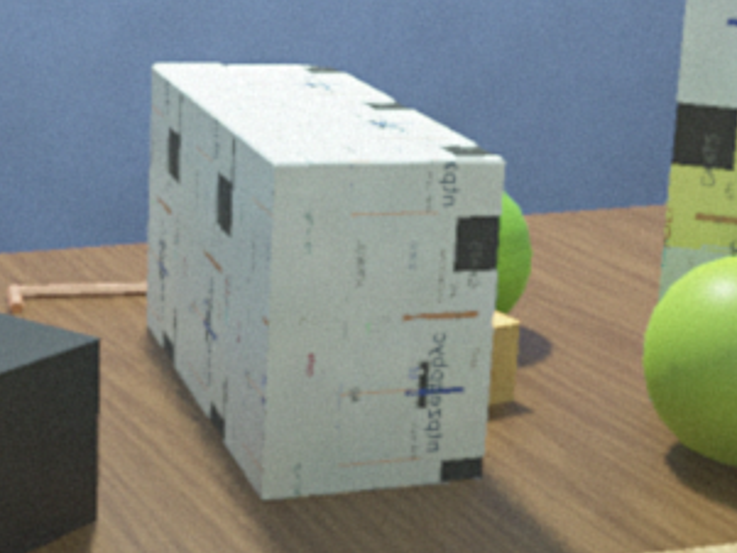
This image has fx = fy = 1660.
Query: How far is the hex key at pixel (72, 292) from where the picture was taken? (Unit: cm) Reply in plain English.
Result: Looking through the camera, the hex key at pixel (72, 292) is about 64.9 cm away.
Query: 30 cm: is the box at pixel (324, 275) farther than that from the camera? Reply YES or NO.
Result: YES
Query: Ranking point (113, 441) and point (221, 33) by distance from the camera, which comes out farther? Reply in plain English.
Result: When point (113, 441) and point (221, 33) are compared by camera distance, the farther is point (221, 33).
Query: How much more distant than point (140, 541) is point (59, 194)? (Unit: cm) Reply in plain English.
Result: The front-to-back separation from point (140, 541) back to point (59, 194) is 42.7 cm.
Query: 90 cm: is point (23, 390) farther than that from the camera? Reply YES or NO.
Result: NO
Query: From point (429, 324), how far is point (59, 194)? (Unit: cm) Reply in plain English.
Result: The real-world distance between point (429, 324) and point (59, 194) is approximately 43.9 cm.
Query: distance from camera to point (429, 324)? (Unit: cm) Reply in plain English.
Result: The depth at point (429, 324) is 47.0 cm.
